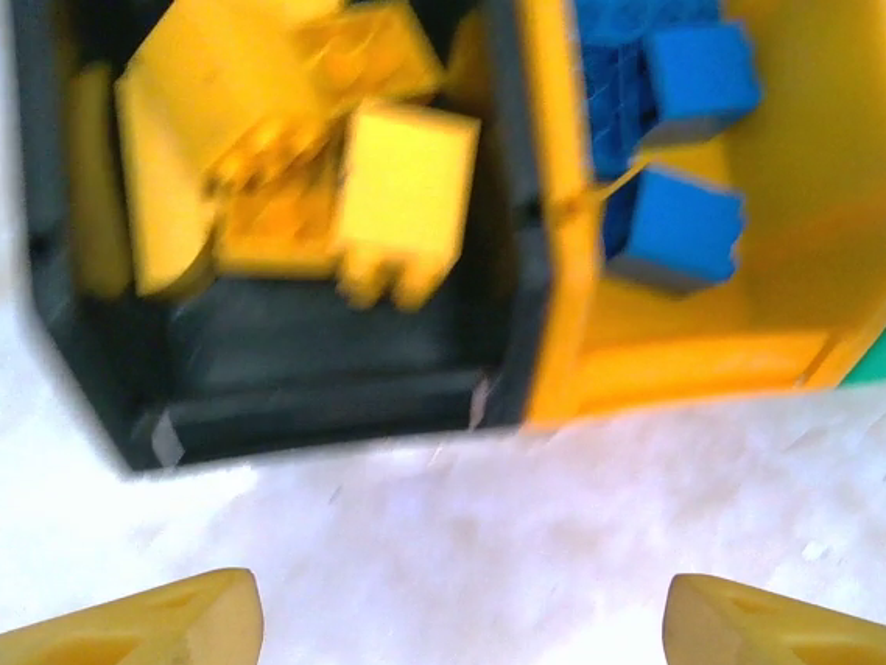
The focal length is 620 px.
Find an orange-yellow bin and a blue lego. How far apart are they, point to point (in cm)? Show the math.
Orange-yellow bin: at (833, 156), depth: about 20.1 cm
Blue lego: at (689, 225), depth: about 21.0 cm
Difference in the image plane: about 5.0 cm
Depth difference = 21.0 - 20.1 = 0.9 cm
Straight-line distance = sqrt(difference in the image plane^2 + depth difference^2) = sqrt(5.0^2 + 0.9^2) = 5.1 cm
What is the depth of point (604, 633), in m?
0.232
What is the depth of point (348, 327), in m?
0.217
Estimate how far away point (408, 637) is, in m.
0.218
